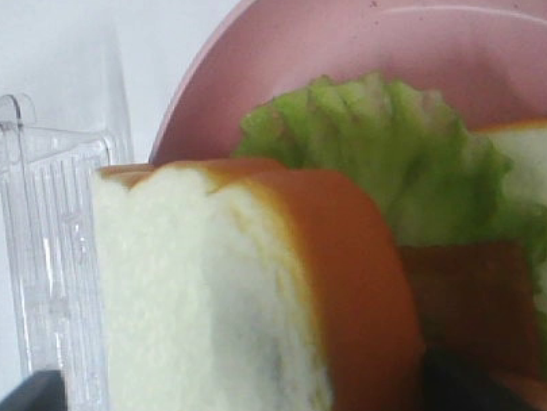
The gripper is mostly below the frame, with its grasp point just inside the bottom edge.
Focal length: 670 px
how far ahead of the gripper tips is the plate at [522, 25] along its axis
62 millimetres.
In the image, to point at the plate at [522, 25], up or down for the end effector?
Up.
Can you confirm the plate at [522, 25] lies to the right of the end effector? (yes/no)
Yes.
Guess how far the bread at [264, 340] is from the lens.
113 millimetres.
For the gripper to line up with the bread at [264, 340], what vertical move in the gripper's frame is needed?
15 millimetres up.
